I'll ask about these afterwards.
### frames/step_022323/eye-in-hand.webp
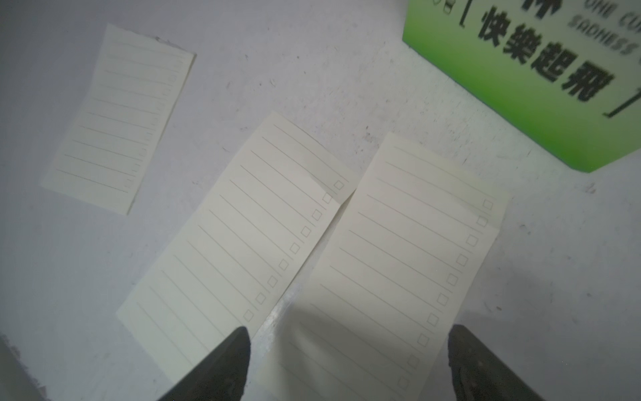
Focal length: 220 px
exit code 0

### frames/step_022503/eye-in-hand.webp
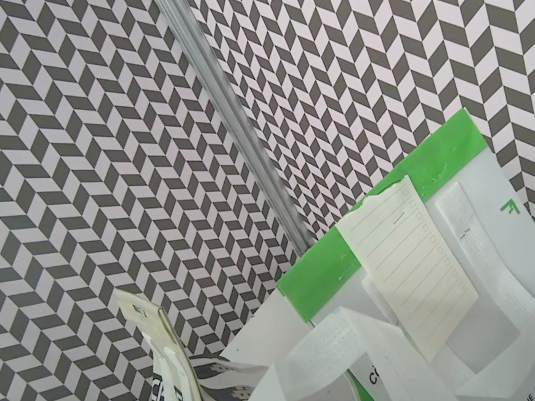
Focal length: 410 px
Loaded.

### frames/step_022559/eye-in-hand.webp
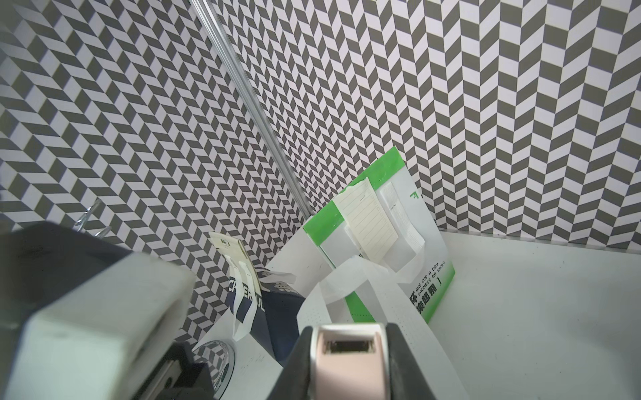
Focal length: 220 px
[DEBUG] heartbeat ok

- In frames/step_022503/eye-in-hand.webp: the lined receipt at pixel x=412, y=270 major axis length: 113 mm
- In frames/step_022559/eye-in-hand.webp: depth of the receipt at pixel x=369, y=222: 340 mm
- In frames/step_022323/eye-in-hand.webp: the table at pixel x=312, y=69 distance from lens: 143 mm
